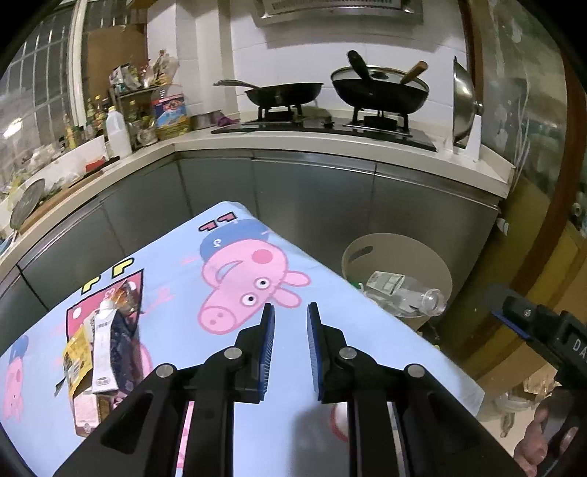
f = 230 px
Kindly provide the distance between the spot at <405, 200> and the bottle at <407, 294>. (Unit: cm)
29.6 cm.
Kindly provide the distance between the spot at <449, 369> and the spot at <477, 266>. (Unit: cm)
49.9 cm.
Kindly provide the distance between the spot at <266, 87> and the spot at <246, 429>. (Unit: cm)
84.6 cm.
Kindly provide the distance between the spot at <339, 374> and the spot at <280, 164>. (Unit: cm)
63.0 cm.
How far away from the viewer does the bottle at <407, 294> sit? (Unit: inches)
12.8 in.
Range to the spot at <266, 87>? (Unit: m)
0.604 m.
